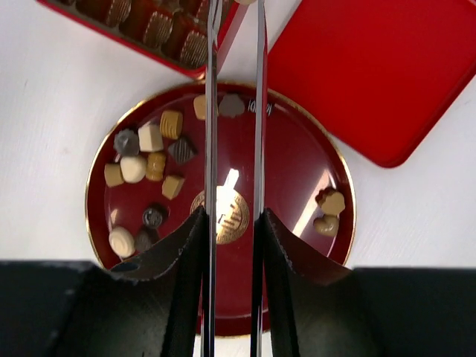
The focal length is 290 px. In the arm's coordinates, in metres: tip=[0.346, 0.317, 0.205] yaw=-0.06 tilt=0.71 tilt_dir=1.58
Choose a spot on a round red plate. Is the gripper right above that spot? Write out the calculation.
Round red plate: at (305, 165)
Spot straight below the gripper: (247, 166)
Error right in the image ≈ 0.065 m
Error up in the image ≈ 0.002 m
Image right, in the arm's axes = (cos(yaw), sin(yaw)) = (cos(-0.06), sin(-0.06)) = (0.998, -0.060)
Image up, in the arm's axes = (-sin(yaw), cos(yaw)) = (0.060, 0.998)
Move = error right · image right + error up · image up = 0.065 · (0.998, -0.060) + 0.002 · (0.060, 0.998) = (0.065, -0.002) m
Target = tip + move = (0.346, 0.317) + (0.065, -0.002) = (0.411, 0.315) m
Distance to move = √(0.065² + (-0.002)²) = 0.065 m
Lined up (within 0.02 m)? 0.065 ≥ 0.02, so no
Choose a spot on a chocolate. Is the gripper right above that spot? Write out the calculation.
Chocolate: at (181, 150)
Spot straight below the gripper: (247, 166)
Error right in the image ≈ -0.071 m
Error up in the image ≈ 0.019 m
Image right, in the arm's axes = (cos(yaw), sin(yaw)) = (cos(-0.06), sin(-0.06)) = (0.998, -0.060)
Image up, in the arm's axes = (-sin(yaw), cos(yaw)) = (0.060, 0.998)
Move = error right · image right + error up · image up = -0.071 · (0.998, -0.060) + 0.019 · (0.060, 0.998) = (-0.070, 0.023) m
Target = tip + move = (0.346, 0.317) + (-0.070, 0.023) = (0.276, 0.340) m
Distance to move = √((-0.070)² + 0.023²) = 0.074 m
Lined up (within 0.02 m)? 0.074 ≥ 0.02, so no
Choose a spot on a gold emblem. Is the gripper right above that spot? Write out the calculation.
Gold emblem: at (232, 207)
Spot straight below the gripper: (247, 166)
Error right in the image ≈ -0.017 m
Error up in the image ≈ -0.049 m
Image right, in the arm's axes = (cos(yaw), sin(yaw)) = (cos(-0.06), sin(-0.06)) = (0.998, -0.060)
Image up, in the arm's axes = (-sin(yaw), cos(yaw)) = (0.060, 0.998)
Move = error right · image right + error up · image up = -0.017 · (0.998, -0.060) + (-0.049) · (0.060, 0.998) = (-0.020, -0.048) m
Target = tip + move = (0.346, 0.317) + (-0.020, -0.048) = (0.326, 0.269) m
Distance to move = √((-0.020)² + (-0.048)²) = 0.052 m
Lined up (within 0.02 m)? 0.052 ≥ 0.02, so no
